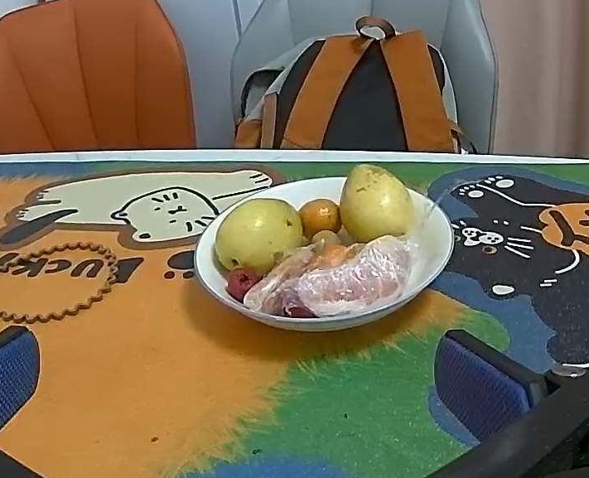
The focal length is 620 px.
Prompt: pixel (337, 475) vs pixel (488, 287), which is further away
A. pixel (488, 287)
B. pixel (337, 475)
Response: A.

Prompt: pixel (422, 188) vs pixel (83, 122), which is further away
A. pixel (422, 188)
B. pixel (83, 122)
Response: B.

Prompt: pixel (102, 84) vs pixel (57, 441), which is further away
A. pixel (57, 441)
B. pixel (102, 84)
Response: B.

Prompt: So how far is pixel (57, 441) from pixel (23, 301)?
A. 33.3 centimeters
B. 18.6 centimeters
C. 59.4 centimeters
D. 106.1 centimeters
Response: B.

